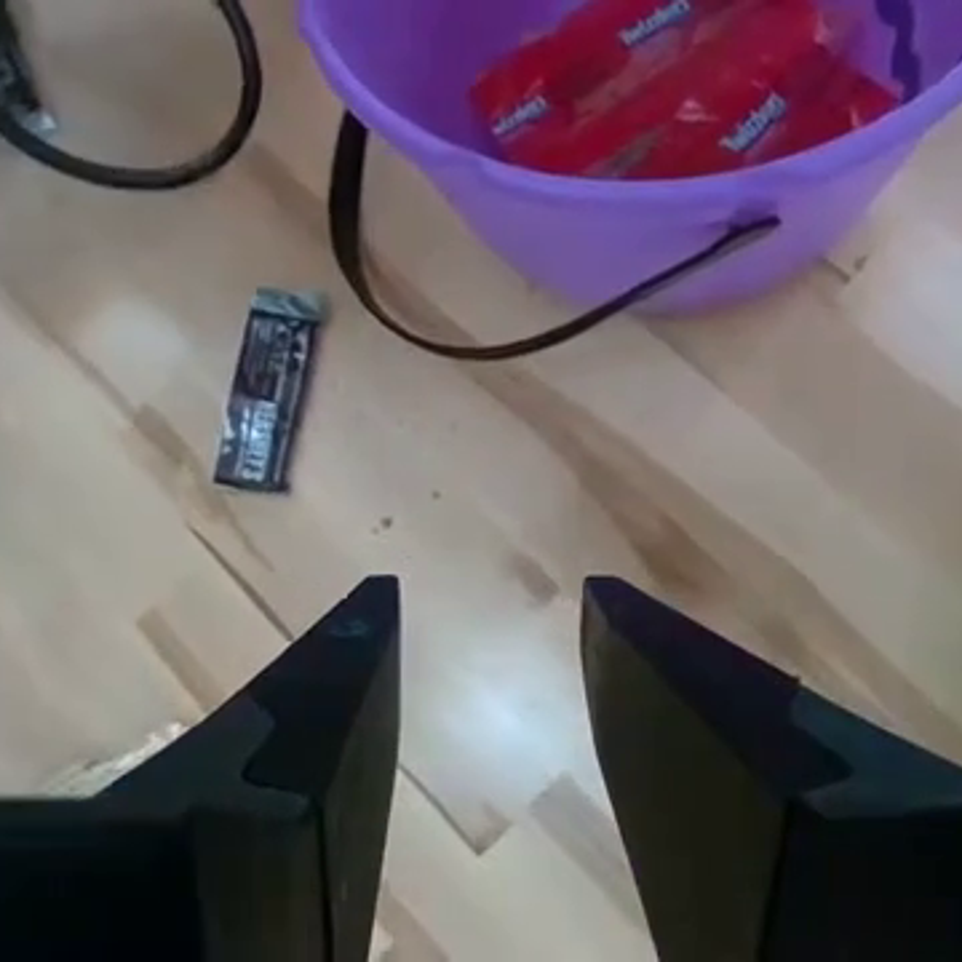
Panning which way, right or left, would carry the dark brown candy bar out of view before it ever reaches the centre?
right
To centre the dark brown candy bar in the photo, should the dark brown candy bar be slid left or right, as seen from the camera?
right
